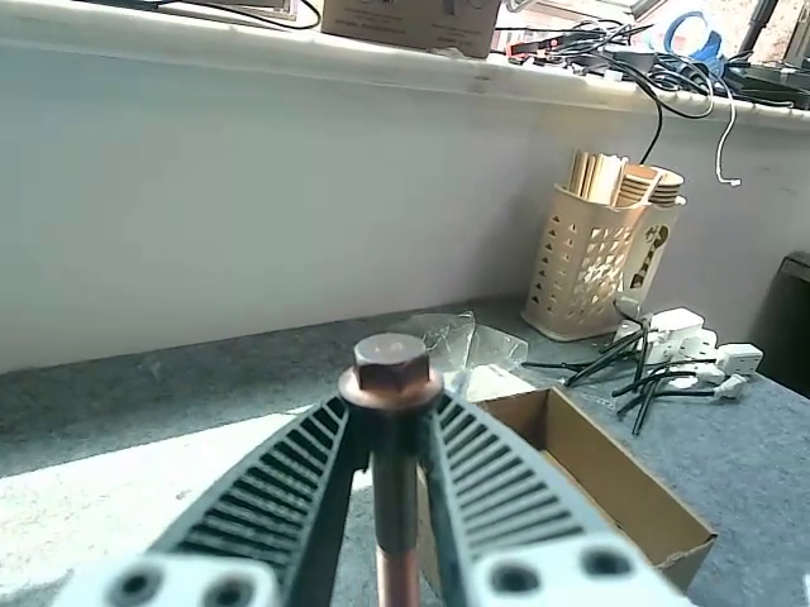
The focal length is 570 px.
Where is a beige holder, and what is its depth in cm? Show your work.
Position in the image: (586, 239)
Opposite edges: (563, 340), (599, 203)
Span in the image = sqrt((599 - 563)^2 + (340 - 203)^2) = 142 px
Actual span: about 15.5 cm
Distance from the camera = focal length * actual span / span in the image = 570 * 15.5 / 142 = 62.2 cm
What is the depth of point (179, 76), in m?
0.414
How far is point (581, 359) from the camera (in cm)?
60.2
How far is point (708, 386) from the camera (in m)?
0.589
